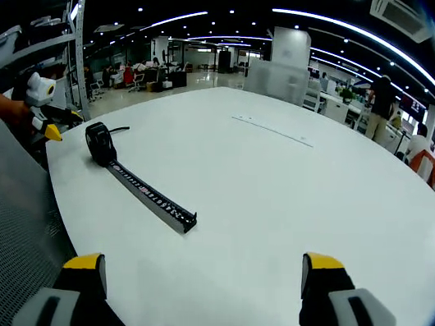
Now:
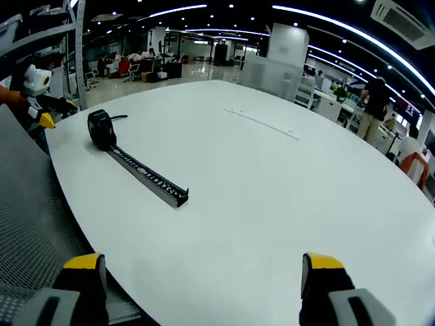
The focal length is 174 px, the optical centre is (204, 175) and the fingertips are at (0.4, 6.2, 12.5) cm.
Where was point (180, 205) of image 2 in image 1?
[187, 231]
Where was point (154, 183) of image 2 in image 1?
[157, 205]
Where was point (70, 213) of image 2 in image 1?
[66, 236]
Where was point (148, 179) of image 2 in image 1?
[150, 200]
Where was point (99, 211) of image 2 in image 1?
[97, 236]
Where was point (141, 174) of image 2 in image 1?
[143, 194]
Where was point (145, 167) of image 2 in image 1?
[147, 186]
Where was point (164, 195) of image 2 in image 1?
[169, 219]
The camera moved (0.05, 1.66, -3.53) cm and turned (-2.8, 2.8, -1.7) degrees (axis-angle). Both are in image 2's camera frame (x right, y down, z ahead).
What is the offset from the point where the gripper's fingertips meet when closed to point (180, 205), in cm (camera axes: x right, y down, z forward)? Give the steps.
Same point in image 1: (187, 231)
Lens distortion: too large to triangulate
Estimated depth ≈ 26.4 cm
Right of the camera ≈ -3.7 cm
Down from the camera ≈ 4.7 cm
From the fingertips = (right, down, depth) − fingertips = (-3.7, 4.7, 26.4) − (0.4, 6.2, 12.5) = (-4.1, -1.5, 13.9) cm
Between the fingers? no
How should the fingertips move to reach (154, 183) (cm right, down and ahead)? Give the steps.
Same point in image 1: (157, 205)
Lens distortion: too large to triangulate
Estimated depth ≈ 27.7 cm
Right of the camera ≈ -8.2 cm
Down from the camera ≈ 1.3 cm
From the fingertips = (right, down, depth) − fingertips = (-8.2, 1.3, 27.7) − (0.4, 6.2, 12.5) = (-8.6, -4.9, 15.2) cm
Between the fingers? no
